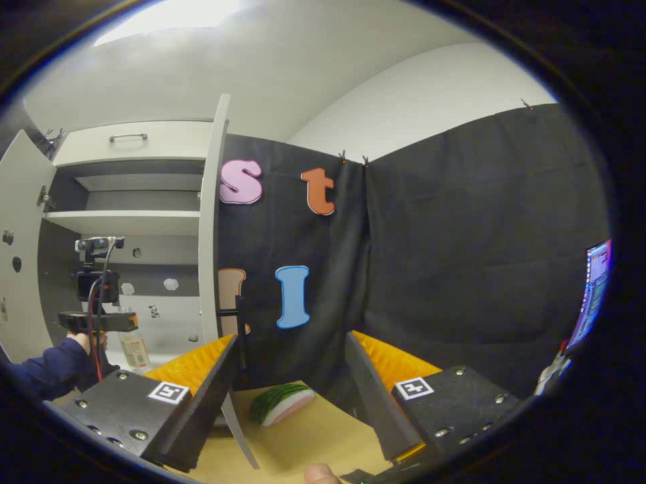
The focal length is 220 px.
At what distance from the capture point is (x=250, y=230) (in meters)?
0.797

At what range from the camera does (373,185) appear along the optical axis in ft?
3.704

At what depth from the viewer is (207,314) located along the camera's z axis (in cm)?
18.5

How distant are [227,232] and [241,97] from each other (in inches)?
60.33

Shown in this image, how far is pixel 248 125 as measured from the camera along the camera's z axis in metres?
1.773

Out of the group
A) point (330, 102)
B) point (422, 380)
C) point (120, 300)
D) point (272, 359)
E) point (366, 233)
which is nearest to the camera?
point (422, 380)

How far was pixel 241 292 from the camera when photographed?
742mm

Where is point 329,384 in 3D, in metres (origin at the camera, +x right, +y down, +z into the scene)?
(0.066, 0.814, 0.872)

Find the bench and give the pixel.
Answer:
(295, 443)

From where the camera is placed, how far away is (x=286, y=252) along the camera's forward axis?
0.868 m

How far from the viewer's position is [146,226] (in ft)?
1.418

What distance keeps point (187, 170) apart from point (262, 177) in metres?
0.419

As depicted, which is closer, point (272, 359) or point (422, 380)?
point (422, 380)

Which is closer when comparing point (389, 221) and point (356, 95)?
point (389, 221)

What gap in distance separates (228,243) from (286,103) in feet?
5.398

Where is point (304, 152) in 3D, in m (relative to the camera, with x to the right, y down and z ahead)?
(-0.082, -0.534, 1.035)

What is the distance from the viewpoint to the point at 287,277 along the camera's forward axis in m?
0.852

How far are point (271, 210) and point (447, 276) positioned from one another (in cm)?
78.3
